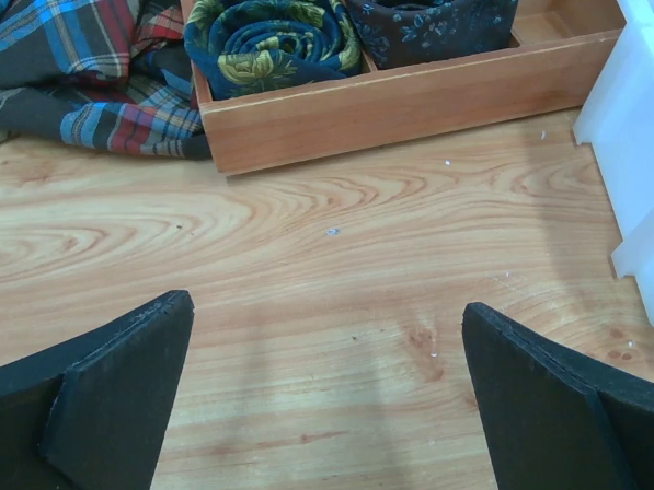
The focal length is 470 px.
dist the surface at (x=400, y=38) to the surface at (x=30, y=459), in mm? I'd say 219 mm.
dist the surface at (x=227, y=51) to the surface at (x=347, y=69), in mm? I'd say 70 mm.
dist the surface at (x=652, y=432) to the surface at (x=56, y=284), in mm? I'd say 268 mm.
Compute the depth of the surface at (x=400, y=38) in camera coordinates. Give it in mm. Its depth is about 227 mm.
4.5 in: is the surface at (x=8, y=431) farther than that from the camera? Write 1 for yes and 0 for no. 0
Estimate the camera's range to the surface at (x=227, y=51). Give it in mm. The depth is 258 mm.
